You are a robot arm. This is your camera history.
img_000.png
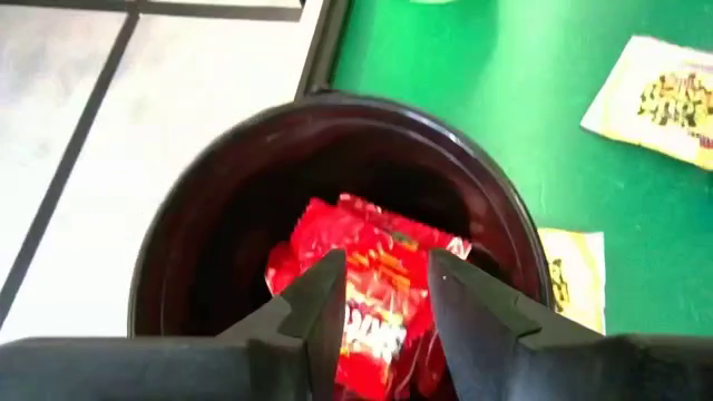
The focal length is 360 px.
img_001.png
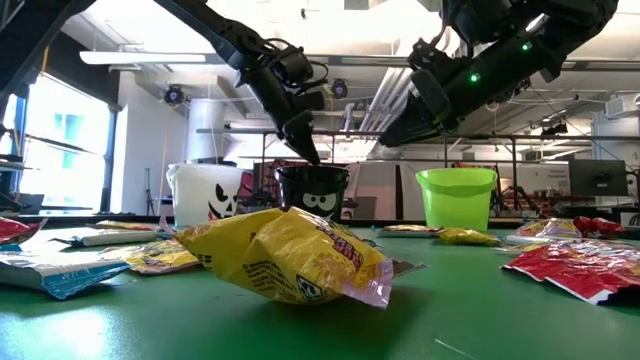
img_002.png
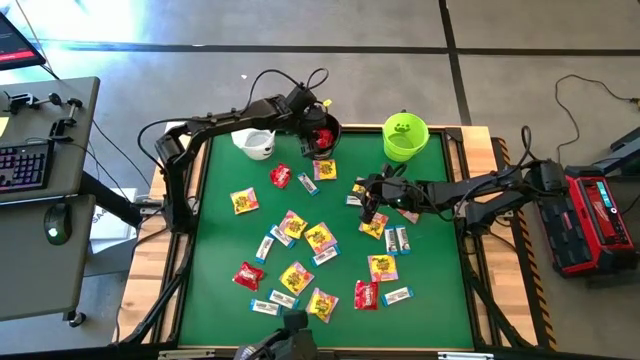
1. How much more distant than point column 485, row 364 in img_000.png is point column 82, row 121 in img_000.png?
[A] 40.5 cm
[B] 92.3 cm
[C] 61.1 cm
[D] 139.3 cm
D
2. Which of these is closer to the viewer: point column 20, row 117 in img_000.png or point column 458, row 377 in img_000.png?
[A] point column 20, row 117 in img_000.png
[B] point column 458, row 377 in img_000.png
B
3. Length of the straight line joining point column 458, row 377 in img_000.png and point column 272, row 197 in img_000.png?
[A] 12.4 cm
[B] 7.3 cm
A
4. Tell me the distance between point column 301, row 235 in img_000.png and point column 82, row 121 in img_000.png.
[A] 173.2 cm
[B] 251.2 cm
A
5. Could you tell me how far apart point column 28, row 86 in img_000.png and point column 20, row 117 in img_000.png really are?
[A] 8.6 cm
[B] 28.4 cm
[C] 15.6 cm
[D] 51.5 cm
C
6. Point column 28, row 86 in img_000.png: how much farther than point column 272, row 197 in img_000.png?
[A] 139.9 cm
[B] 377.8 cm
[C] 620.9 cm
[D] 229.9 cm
A
